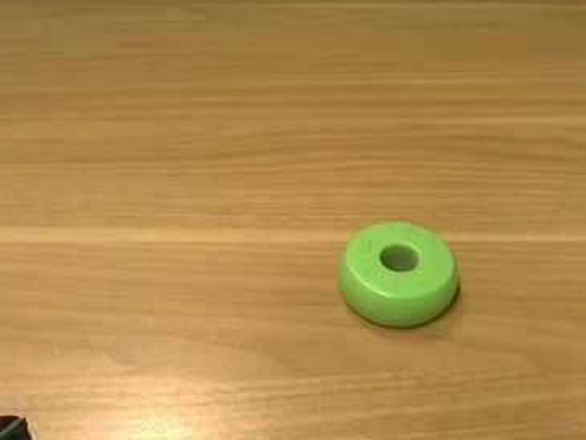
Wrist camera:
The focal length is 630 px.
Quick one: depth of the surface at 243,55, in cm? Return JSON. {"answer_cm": 46.2}
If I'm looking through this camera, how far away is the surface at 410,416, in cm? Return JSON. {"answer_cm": 23.6}
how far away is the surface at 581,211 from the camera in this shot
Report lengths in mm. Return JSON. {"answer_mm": 324}
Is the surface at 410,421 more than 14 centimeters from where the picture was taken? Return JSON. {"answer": true}
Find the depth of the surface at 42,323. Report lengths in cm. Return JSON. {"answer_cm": 27.5}
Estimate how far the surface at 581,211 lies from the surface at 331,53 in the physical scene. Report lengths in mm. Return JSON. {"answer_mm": 220}
